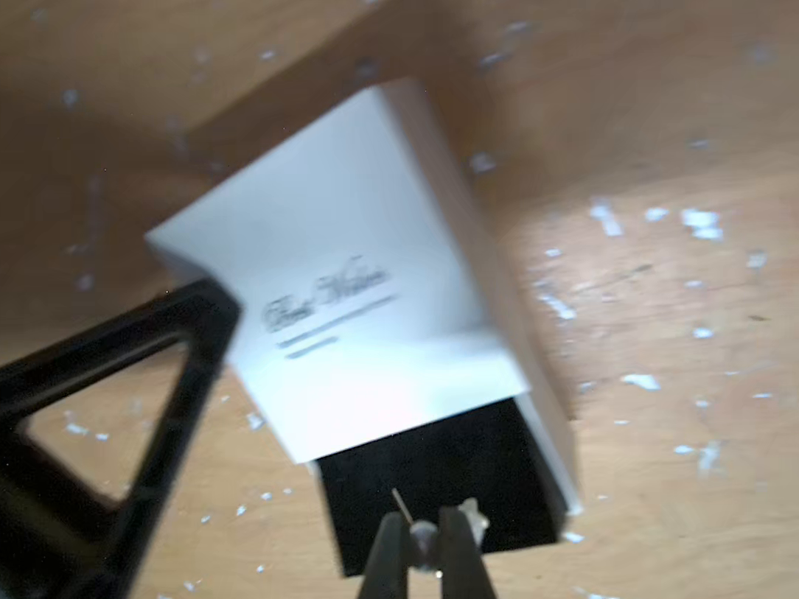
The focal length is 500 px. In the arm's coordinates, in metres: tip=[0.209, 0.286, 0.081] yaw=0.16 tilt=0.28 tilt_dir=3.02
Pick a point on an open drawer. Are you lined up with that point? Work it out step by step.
Open drawer: at (430, 454)
Going straight down, the gripper lands at: (465, 409)
Gap right in the image ~ -0.009 m
Gap up in the image ~ -0.017 m
Image right, in the arm's axes = (cos(yaw), sin(yaw)) = (cos(0.16), sin(0.16)) = (0.987, 0.159)
Image up, in the arm's axes = (-sin(yaw), cos(yaw)) = (-0.159, 0.987)
Move = gap right * image right + gap up * image up = -0.009 * (0.987, 0.159) + (-0.017) * (-0.159, 0.987) = (-0.006, -0.018) m
Goal = tip + move = (0.209, 0.286) + (-0.006, -0.018) = (0.203, 0.268) m
Length of the move = sqrt((-0.006)**2 + (-0.018)**2) = 0.019 m
Lined up (within 0.02 m)? 0.019 < 0.02, so yes
